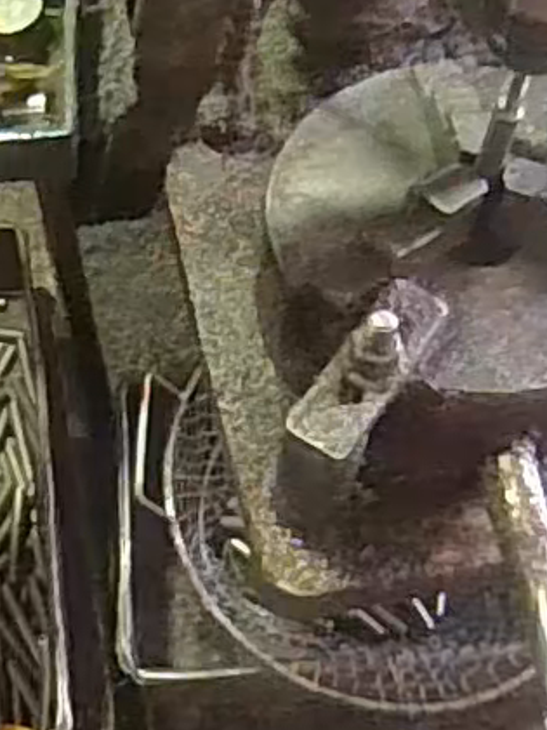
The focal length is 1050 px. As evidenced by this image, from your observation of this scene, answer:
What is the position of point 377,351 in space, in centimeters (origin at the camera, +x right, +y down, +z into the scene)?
(4.0, -0.6, 42.9)

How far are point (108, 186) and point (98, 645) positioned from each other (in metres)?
0.58

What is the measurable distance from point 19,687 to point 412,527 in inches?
15.85

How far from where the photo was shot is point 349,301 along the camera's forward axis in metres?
0.48

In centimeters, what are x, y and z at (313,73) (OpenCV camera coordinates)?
(2.5, -18.7, 68.0)

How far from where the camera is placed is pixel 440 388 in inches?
18.42

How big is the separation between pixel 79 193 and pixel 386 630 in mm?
615

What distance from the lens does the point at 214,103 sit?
61.5 cm

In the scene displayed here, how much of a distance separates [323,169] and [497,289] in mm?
103

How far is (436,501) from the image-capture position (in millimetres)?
531

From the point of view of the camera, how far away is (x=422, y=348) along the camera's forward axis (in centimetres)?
47.1

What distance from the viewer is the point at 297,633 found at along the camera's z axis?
838 mm

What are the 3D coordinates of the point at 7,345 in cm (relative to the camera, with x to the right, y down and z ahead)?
(-25.1, -1.9, 97.1)

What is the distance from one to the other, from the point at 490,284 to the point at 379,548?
133mm

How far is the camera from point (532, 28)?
0.41 meters

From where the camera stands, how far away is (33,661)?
31.25 inches

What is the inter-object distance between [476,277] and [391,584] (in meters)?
0.15

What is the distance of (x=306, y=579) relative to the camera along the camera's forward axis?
0.50 metres
